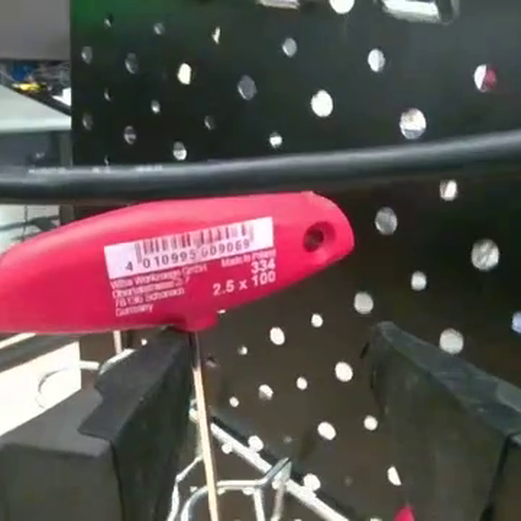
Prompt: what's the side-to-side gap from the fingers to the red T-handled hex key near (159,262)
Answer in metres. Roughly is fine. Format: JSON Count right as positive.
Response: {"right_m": -0.03}

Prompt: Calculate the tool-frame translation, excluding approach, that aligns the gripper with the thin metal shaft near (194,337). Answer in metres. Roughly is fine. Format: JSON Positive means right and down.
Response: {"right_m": -0.02, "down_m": 0.00}

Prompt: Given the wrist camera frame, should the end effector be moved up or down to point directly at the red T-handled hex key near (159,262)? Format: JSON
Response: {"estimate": "up"}

